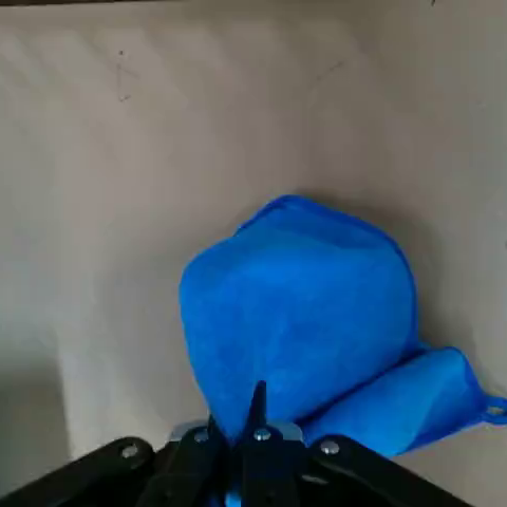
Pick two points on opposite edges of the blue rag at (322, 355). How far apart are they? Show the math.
Actual size ≈ 14.1 cm
Edge pixels: (234, 235), (396, 455)
Size in the image = √((396 − 234)² + (455 − 235)²) = 273 px
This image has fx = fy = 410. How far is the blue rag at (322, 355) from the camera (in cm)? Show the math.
Depth = focal length × actual size / size in the image = 410 × 14.1 / 273 = 21.2 cm
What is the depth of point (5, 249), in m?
0.248
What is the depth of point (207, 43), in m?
0.246
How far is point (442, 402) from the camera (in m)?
0.226
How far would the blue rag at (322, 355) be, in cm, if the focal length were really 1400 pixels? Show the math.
Depth = focal length × actual size / size in the image = 1400 × 14.1 / 273 = 72.3 cm
